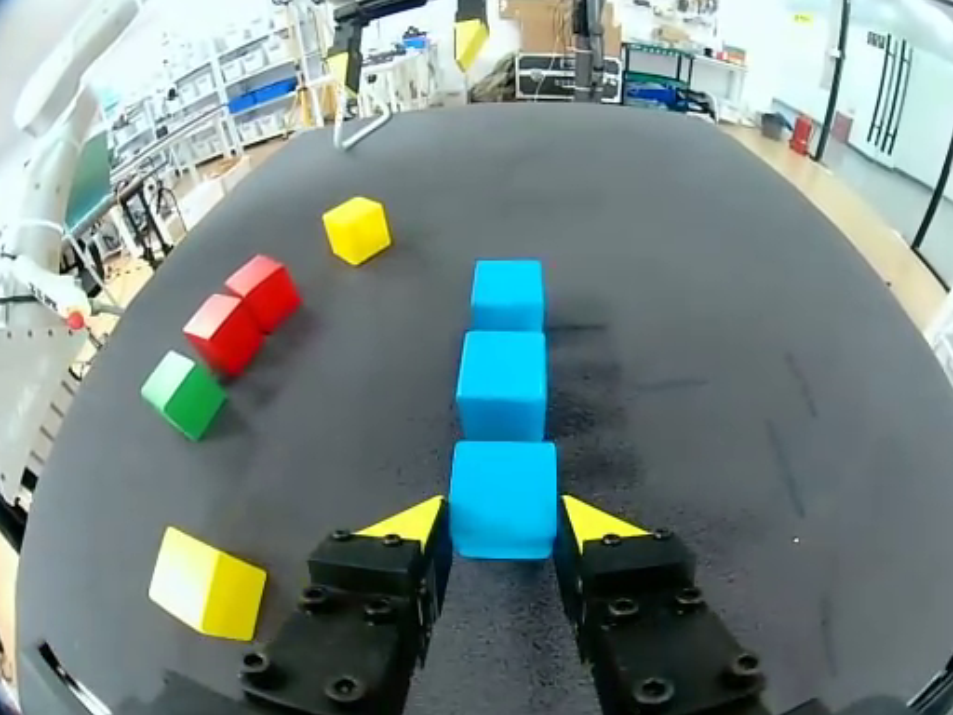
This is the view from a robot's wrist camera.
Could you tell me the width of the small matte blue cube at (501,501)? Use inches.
approximately 1.2 in
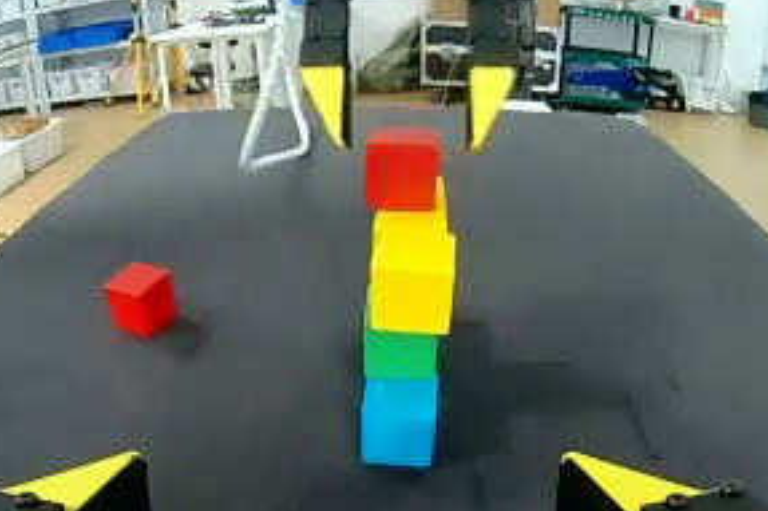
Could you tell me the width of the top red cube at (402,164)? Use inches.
approximately 1.2 in
